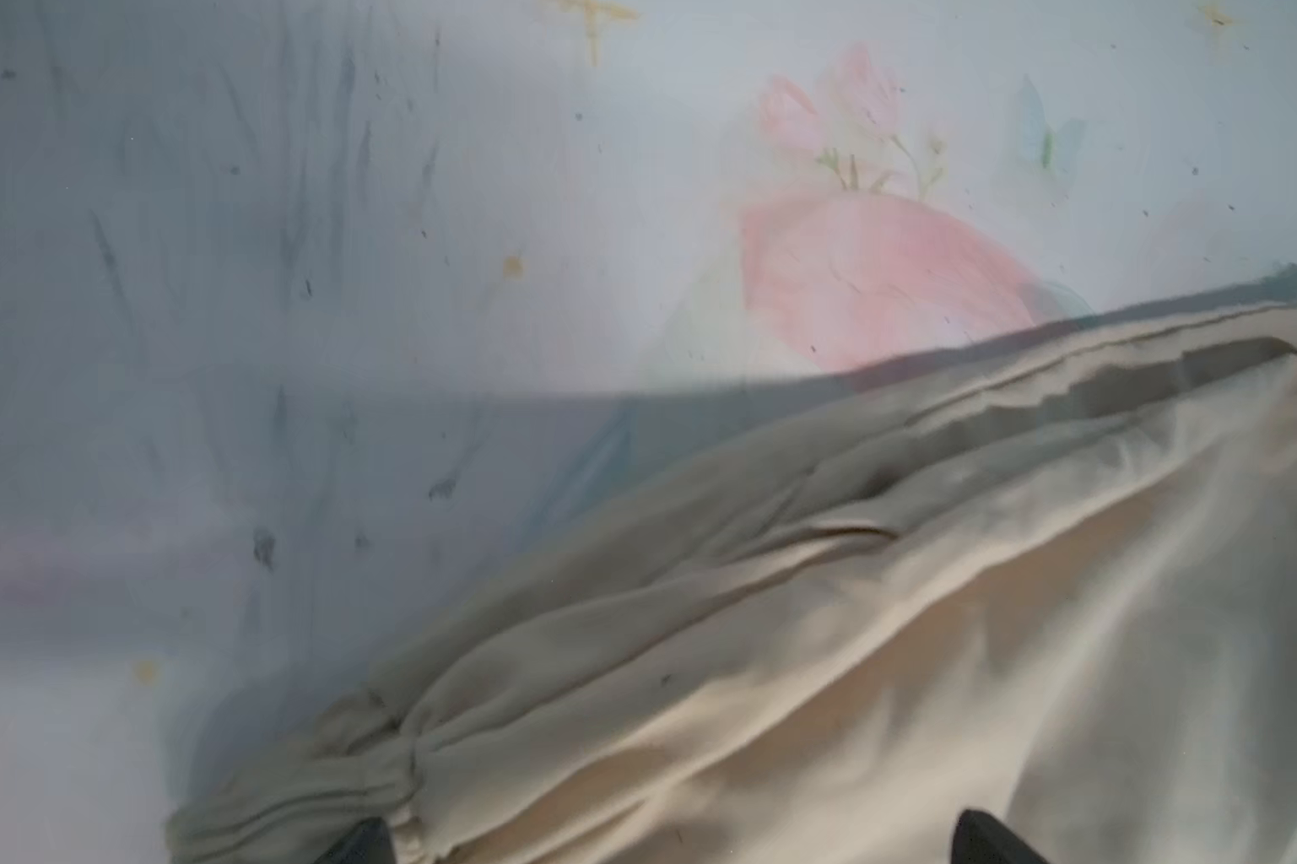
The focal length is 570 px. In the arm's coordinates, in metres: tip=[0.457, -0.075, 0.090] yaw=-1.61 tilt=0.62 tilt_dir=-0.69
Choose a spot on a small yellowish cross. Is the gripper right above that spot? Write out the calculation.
Small yellowish cross: at (570, 2)
Spot straight below the gripper: (605, 760)
Offset right in the picture ~ 0.001 m
Offset up in the picture ~ 0.184 m
Picture right, in the arm's axes = (cos(yaw), sin(yaw)) = (cos(-1.61), sin(-1.61)) = (-0.039, -0.999)
Picture up, in the arm's axes = (-sin(yaw), cos(yaw)) = (0.999, -0.039)
Move = offset right * picture right + offset up * picture up = 0.001 * (-0.039, -0.999) + 0.184 * (0.999, -0.039) = (0.184, -0.008) m
Target = tip + move = (0.457, -0.075) + (0.184, -0.008) = (0.641, -0.083) m
Distance to move = sqrt(0.184**2 + (-0.008)**2) = 0.184 m
Lined up (within 0.02 m)? 0.184 >= 0.02, so no
